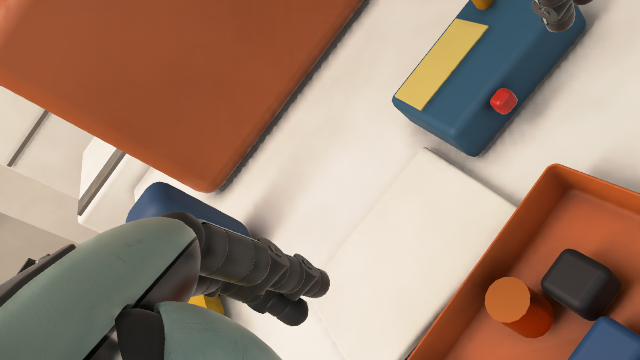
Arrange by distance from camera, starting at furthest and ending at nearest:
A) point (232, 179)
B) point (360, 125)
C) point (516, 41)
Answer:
point (232, 179) → point (360, 125) → point (516, 41)

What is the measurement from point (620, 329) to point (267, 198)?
2.203 ft

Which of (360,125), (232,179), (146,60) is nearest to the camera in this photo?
(360,125)

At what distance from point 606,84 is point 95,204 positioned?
149.7cm

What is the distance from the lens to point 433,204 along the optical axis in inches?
24.11

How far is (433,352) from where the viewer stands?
497 millimetres

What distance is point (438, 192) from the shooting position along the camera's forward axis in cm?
61.6

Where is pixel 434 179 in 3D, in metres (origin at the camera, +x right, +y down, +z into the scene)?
(0.153, -0.001, 0.632)

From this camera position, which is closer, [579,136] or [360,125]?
[579,136]

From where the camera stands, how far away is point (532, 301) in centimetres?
42.8

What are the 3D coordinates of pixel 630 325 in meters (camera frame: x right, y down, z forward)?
(0.268, 0.126, 0.407)

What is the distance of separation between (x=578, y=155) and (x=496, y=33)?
192mm

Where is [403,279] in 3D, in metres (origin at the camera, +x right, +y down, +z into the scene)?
(0.104, 0.124, 0.589)

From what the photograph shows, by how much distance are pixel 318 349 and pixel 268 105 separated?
564 mm

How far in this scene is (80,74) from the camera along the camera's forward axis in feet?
2.850

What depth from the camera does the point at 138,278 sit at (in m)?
0.082

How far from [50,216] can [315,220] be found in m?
2.987

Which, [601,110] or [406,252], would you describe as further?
[406,252]

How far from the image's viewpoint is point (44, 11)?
806 mm

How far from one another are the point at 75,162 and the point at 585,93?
2.618 metres

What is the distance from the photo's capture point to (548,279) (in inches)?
17.00

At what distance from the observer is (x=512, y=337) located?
0.473 meters

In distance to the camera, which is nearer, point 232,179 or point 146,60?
point 146,60
